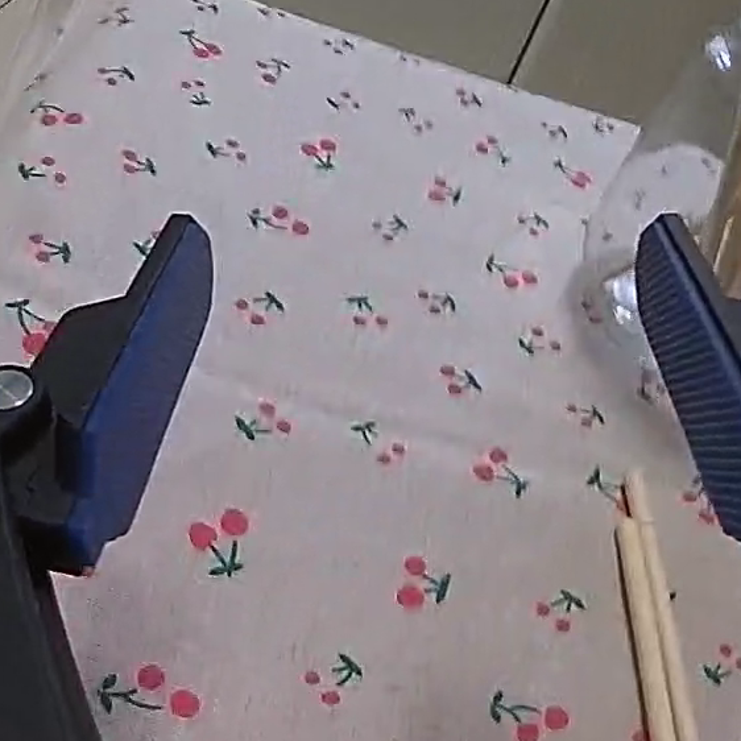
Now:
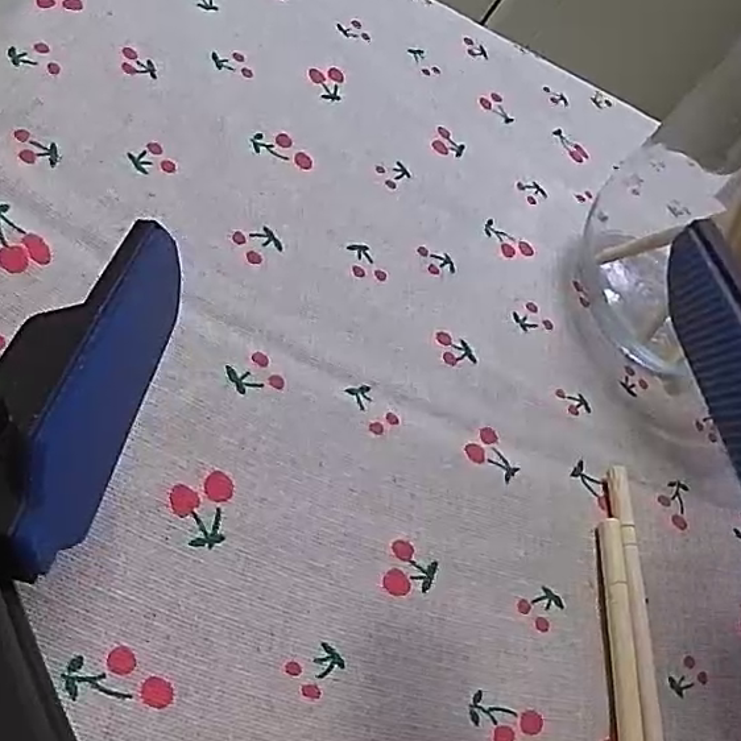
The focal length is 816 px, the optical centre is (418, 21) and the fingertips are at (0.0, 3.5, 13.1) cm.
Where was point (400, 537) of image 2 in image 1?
[412, 555]
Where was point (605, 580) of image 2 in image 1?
[627, 578]
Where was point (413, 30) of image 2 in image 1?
[403, 92]
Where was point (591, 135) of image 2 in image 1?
[594, 160]
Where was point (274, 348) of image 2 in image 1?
[281, 398]
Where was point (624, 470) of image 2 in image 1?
[641, 473]
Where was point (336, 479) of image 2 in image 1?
[348, 507]
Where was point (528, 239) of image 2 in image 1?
[531, 268]
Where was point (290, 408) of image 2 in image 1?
[299, 448]
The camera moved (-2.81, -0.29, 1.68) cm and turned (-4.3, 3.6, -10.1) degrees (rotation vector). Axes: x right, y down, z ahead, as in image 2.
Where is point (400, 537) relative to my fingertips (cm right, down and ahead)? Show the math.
Match in image 1: (412, 555)
Lens distortion: too large to triangulate
Estimated depth ≈ 15.1 cm
Right of the camera ≈ -0.4 cm
Down from the camera ≈ 11.2 cm
From the fingertips = (right, down, depth) - fingertips = (-0.4, 11.2, 15.1) - (0.0, 3.5, 13.1) = (-0.4, 7.7, 2.0) cm
Would the fingertips close on that exact spot? no
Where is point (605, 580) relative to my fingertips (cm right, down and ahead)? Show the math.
Match in image 1: (627, 578)
Lens distortion: too large to triangulate
Estimated depth ≈ 16.3 cm
Right of the camera ≈ 4.6 cm
Down from the camera ≈ 13.8 cm
From the fingertips = (right, down, depth) - fingertips = (4.6, 13.8, 16.3) - (0.0, 3.5, 13.1) = (4.6, 10.3, 3.2) cm
Would the fingertips close on that exact spot? no
